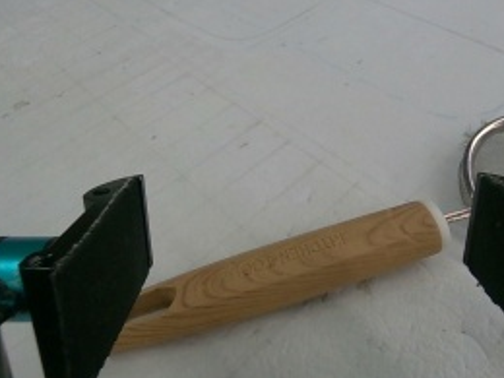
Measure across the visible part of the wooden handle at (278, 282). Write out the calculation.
Actual size ≈ 2.0 cm
Edges: (267, 247), (286, 306)
Size in the image = sqrt((286 - 267)^2 + (306 - 247)^2) = 62 px
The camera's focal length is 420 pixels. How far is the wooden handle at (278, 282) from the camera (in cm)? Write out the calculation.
Distance from the camera = focal length * actual size / size in the image = 420 * 2.0 / 62 = 13.5 cm
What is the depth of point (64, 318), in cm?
6.5
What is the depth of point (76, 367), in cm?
6.8
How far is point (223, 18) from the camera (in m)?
0.271
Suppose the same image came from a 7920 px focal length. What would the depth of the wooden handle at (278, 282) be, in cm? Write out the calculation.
Distance from the camera = focal length * actual size / size in the image = 7920 * 2.0 / 62 = 255.5 cm
